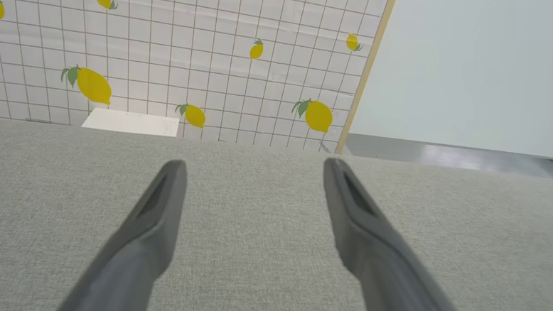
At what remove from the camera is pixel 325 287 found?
0.833ft

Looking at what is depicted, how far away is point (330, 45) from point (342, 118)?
212mm

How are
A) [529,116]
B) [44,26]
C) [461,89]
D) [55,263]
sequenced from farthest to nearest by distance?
[529,116] → [461,89] → [44,26] → [55,263]

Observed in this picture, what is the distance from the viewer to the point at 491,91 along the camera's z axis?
1.21 m

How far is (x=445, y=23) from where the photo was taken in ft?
3.44

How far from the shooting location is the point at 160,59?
80.7cm

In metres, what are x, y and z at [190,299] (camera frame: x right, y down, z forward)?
(-0.055, 0.093, 0.220)

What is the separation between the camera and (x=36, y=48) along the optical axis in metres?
0.74

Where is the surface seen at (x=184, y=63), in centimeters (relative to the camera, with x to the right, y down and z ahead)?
(-22.2, -22.6, 82.0)

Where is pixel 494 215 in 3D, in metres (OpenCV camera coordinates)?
(0.236, 0.065, 0.397)

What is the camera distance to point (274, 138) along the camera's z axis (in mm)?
957

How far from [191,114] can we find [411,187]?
629 mm

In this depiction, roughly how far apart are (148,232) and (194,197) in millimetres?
233

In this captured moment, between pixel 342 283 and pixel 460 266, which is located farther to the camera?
pixel 460 266

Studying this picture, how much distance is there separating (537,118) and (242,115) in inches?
42.89

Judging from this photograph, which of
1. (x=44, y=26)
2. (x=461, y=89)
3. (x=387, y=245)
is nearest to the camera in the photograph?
(x=387, y=245)

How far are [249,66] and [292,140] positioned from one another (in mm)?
241

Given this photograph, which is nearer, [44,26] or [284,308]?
[284,308]

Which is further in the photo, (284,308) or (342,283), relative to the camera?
(342,283)

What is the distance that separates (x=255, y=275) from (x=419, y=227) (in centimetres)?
17.8

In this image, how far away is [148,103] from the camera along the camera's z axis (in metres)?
0.86

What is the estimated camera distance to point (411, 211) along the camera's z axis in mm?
365

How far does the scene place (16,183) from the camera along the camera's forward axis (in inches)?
10.79
